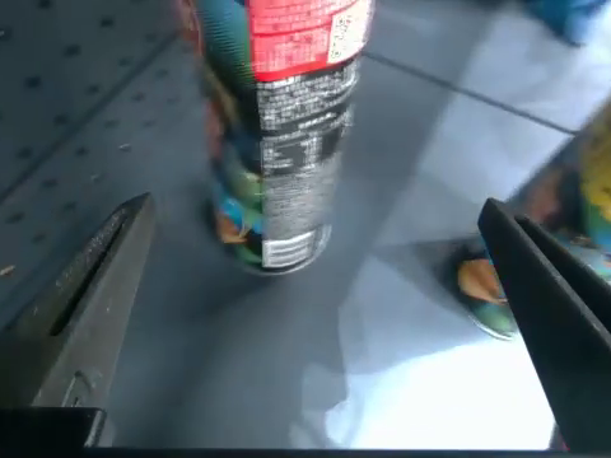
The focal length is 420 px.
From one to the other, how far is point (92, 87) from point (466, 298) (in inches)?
9.03

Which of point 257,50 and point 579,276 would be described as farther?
point 257,50

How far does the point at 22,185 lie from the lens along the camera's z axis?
200 millimetres

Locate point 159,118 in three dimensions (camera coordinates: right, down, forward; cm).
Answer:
(-9.5, -7.2, 27.2)

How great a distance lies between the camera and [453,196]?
281mm

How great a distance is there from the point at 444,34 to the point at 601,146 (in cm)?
26.7

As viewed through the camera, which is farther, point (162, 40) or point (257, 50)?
point (162, 40)

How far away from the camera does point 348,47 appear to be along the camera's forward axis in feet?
0.435

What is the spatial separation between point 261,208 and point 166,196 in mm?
101

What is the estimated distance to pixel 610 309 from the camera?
8.6cm

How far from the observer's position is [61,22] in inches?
7.31

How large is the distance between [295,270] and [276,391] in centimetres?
6.8

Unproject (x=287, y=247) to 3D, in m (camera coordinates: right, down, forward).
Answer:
(-0.010, 0.009, 0.220)

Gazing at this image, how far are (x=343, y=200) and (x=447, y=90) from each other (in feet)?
0.435

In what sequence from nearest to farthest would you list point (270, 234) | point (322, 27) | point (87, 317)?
1. point (87, 317)
2. point (322, 27)
3. point (270, 234)

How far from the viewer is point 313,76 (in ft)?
0.442

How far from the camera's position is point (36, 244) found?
0.737ft

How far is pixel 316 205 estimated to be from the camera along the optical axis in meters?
0.199

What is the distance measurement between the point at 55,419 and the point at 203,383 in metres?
0.159

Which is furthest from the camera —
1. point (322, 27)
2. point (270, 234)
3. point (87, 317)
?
point (270, 234)

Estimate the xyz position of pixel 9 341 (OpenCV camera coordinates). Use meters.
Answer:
(-0.053, 0.020, 0.073)

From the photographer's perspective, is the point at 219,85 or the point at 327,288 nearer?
the point at 219,85

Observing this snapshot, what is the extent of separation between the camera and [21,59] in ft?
0.574
